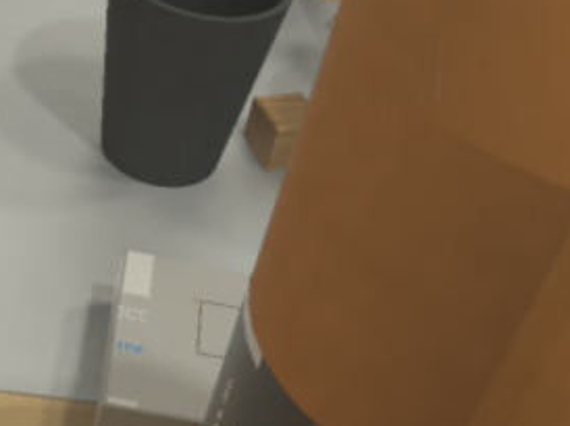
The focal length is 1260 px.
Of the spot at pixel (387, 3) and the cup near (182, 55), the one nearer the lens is the spot at pixel (387, 3).
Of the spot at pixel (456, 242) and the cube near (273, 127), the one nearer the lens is the spot at pixel (456, 242).
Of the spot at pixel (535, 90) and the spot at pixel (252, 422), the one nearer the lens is the spot at pixel (535, 90).
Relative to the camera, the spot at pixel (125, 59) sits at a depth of 501 mm.
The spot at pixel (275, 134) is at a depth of 555 mm.
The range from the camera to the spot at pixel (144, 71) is 498 mm.
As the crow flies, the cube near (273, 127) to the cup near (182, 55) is 81 mm.
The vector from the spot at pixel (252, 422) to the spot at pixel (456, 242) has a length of 79 mm.
